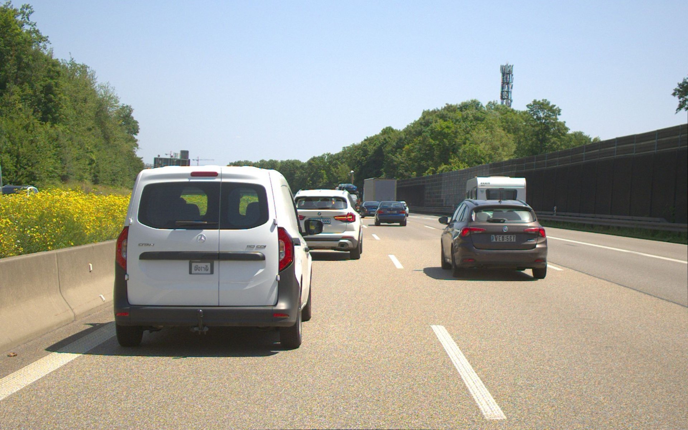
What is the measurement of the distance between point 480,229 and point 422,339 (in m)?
8.90

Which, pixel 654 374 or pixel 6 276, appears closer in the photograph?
pixel 654 374

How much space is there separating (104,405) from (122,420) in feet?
1.96

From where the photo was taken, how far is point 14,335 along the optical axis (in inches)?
464

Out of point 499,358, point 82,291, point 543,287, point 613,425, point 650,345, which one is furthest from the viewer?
point 543,287

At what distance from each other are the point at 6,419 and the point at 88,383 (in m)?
1.59

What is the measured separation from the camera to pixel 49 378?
10318 millimetres

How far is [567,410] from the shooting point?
9.00m

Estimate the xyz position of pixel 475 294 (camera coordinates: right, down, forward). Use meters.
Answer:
(2.14, 1.34, 19.64)

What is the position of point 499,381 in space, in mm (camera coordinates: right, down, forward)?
(1331, 1435, 10358)

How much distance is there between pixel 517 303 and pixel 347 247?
1015 cm

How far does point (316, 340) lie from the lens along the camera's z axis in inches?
518

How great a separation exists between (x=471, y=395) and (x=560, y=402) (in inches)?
27.7

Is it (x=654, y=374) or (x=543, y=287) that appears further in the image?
(x=543, y=287)

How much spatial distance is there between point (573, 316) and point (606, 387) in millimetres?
6112

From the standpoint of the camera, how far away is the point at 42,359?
11479 mm

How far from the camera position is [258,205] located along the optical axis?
35.1 feet

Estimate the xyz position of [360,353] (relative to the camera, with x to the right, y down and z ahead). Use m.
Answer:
(0.18, 1.40, 12.10)

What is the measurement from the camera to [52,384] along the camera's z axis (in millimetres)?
9994

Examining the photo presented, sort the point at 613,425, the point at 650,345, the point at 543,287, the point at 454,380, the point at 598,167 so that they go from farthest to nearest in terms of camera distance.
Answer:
the point at 598,167 > the point at 543,287 > the point at 650,345 > the point at 454,380 > the point at 613,425

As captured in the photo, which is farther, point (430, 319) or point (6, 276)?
point (430, 319)

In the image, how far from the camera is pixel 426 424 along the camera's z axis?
8.37 meters

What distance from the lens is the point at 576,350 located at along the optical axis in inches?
493
